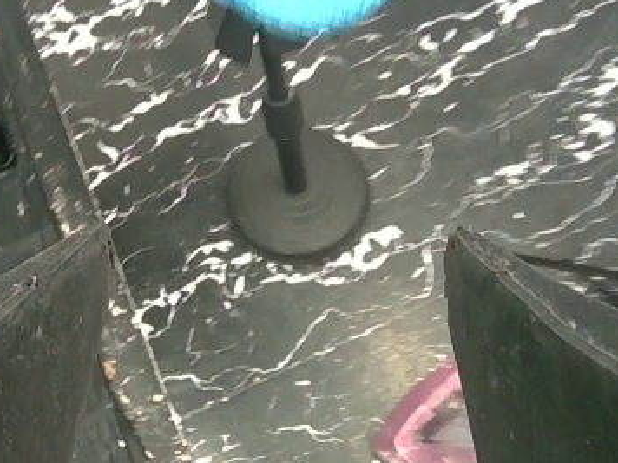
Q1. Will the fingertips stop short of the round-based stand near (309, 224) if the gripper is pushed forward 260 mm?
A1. Nope

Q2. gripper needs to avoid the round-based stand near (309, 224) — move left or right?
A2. left

